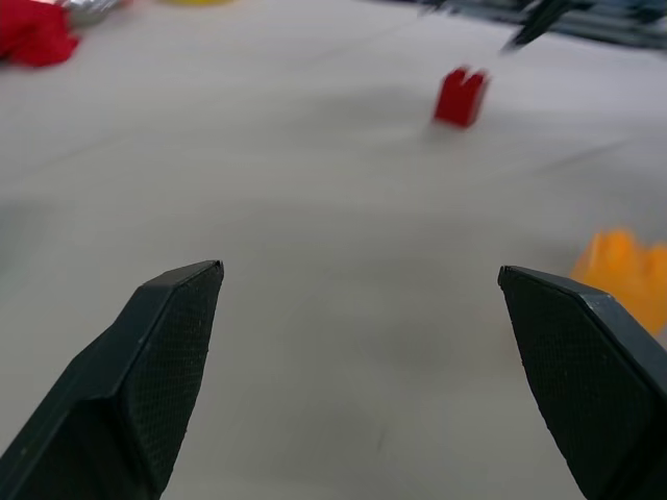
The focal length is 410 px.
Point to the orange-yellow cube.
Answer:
(623, 273)

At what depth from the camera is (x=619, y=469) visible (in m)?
0.061

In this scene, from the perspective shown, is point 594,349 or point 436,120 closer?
point 594,349

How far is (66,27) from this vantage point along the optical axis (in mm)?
452

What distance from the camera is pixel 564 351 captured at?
74 mm

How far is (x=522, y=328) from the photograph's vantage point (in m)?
0.091

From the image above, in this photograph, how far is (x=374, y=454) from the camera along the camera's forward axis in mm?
119

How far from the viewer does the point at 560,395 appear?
75 millimetres

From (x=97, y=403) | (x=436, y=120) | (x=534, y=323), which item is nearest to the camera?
(x=97, y=403)

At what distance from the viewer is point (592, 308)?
0.071m

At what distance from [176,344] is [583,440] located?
7.1cm

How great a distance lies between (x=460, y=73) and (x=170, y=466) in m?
0.376

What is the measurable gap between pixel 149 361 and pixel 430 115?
15.06 inches

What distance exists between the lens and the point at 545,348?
81mm

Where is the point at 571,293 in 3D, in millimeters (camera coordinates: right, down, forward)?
(44, 8, 76)

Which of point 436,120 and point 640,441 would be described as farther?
point 436,120

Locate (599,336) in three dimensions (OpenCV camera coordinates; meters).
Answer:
(0.043, 0.014, 0.066)
